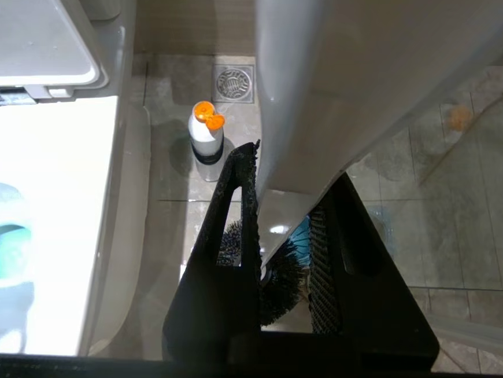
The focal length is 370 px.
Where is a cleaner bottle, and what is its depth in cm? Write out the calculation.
Position in the image: (205, 121)
Edge pixels: (190, 140), (223, 141)
Span in the image = √((223 - 190)² + (141 - 140)²) = 33 px
Physical span ≈ 5.7 cm
Distance from the camera = focal length × physical span / span in the image = 370 × 5.7 / 33 = 63.9 cm
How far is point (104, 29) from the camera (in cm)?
44.5
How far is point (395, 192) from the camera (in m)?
0.832
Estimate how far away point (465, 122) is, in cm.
88.9
